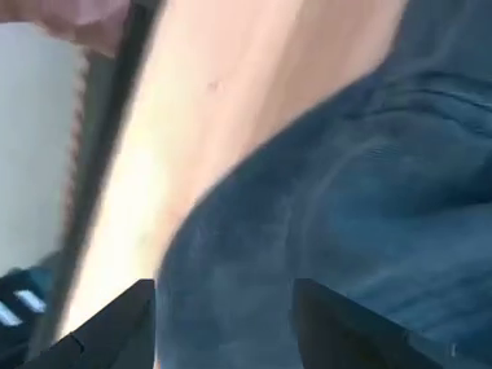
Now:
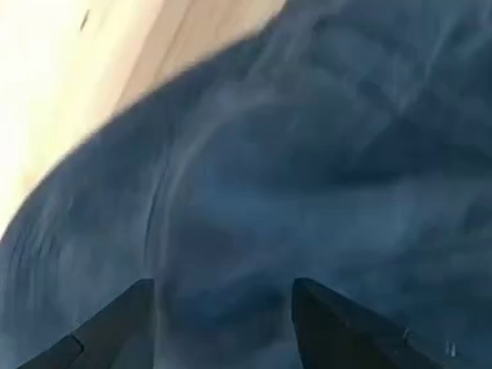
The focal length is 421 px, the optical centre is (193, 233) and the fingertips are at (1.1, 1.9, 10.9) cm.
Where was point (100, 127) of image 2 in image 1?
[232, 169]
